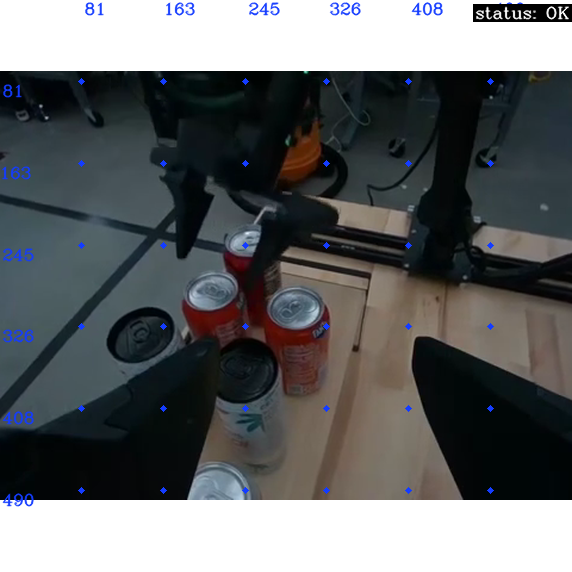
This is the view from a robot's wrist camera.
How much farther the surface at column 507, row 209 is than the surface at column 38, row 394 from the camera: 70.4 centimetres.
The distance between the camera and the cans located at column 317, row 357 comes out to 37.8 centimetres.
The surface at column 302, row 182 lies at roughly 248.4 centimetres from the camera.
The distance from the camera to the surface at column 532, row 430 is 6.3 centimetres.
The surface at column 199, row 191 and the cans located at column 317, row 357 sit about 19.7 centimetres from each other.
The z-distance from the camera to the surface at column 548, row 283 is 71.2 centimetres.
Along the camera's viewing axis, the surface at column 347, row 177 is 255.5 centimetres out.
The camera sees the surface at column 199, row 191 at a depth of 37.1 centimetres.
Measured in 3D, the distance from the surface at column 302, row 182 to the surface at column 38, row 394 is 182.3 centimetres.
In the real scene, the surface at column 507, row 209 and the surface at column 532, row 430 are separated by 252.0 centimetres, point to point.
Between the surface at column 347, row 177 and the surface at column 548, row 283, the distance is 197.5 centimetres.
